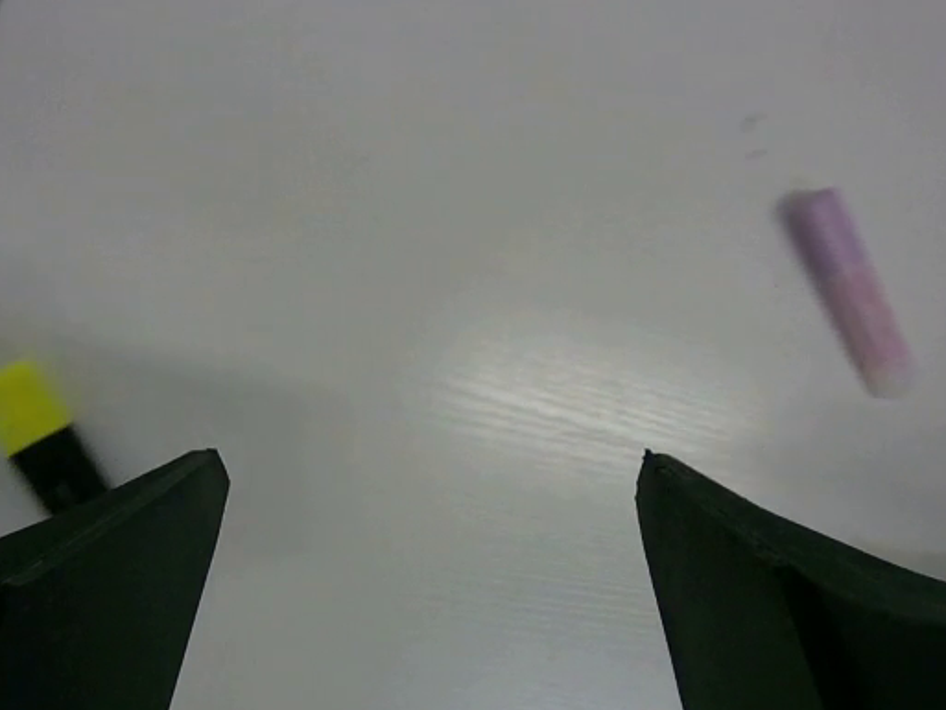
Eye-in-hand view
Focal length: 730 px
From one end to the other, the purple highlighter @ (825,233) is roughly 4.8 inches.
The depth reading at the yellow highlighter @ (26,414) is 11.5 inches.
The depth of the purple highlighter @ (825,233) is 14.4 inches.
